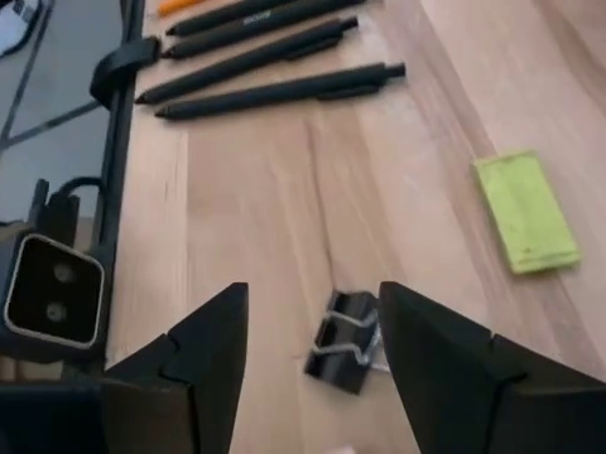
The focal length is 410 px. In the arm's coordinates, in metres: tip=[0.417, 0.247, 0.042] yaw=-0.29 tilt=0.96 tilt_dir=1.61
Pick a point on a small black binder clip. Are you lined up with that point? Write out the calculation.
Small black binder clip: pixel (347, 339)
Going straight down, the gripper lands at: (349, 331)
Offset right in the picture ≈ -0.001 m
Offset up in the picture ≈ -0.002 m
Picture right, in the arm's axes = (cos(yaw), sin(yaw)) = (cos(-0.29), sin(-0.29)) = (0.958, -0.286)
Picture up, in the arm's axes = (-sin(yaw), cos(yaw)) = (0.286, 0.958)
Move = offset right × picture right + offset up × picture up = -0.001 × (0.958, -0.286) + (-0.002) × (0.286, 0.958) = (-0.002, -0.002) m
New position = tip + move = (0.417, 0.247) + (-0.002, -0.002) = (0.415, 0.245) m
Length of the move = √((-0.002)² + (-0.002)²) = 0.003 m
Lined up (within 0.02 m)? 0.003 < 0.02, so yes
